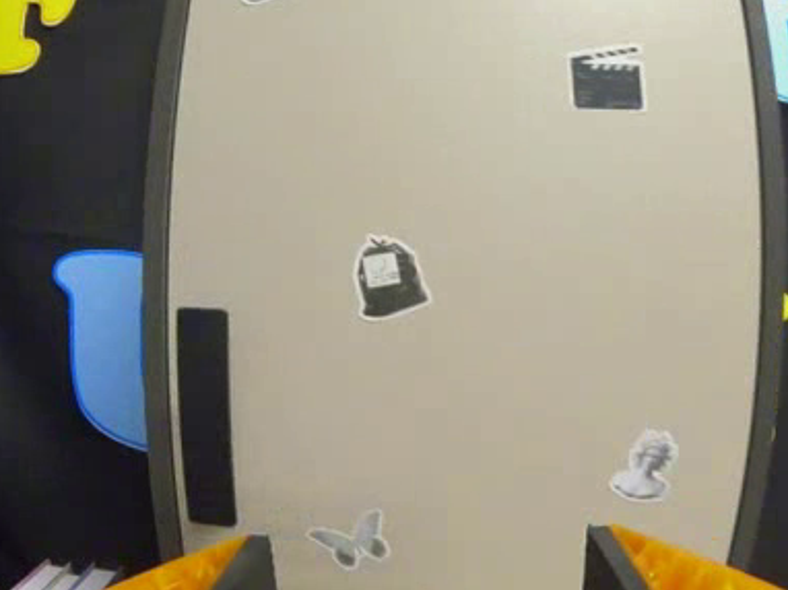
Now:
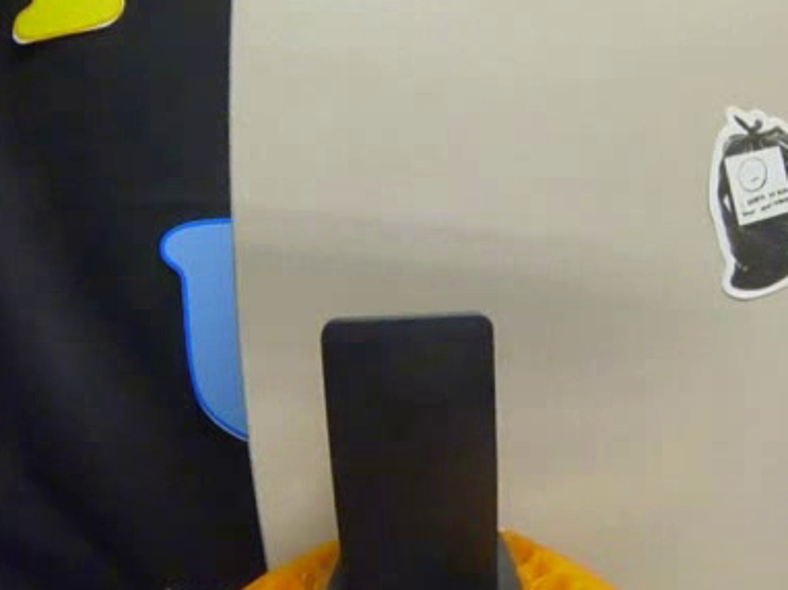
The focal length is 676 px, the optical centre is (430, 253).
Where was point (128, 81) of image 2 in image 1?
[31, 119]
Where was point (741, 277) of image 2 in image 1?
[386, 319]
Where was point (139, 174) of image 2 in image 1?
[37, 206]
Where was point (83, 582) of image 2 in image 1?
out of view
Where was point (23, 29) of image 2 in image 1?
out of view
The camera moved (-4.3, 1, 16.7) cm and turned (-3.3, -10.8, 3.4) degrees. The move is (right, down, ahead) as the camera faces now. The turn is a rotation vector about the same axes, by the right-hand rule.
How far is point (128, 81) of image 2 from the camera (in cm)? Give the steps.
In image 1: (31, 119)
Lens distortion: too large to triangulate
Depth ≈ 77.1 cm
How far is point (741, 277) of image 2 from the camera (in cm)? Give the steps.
In image 1: (386, 319)
Lens distortion: too large to triangulate
Depth ≈ 17.4 cm
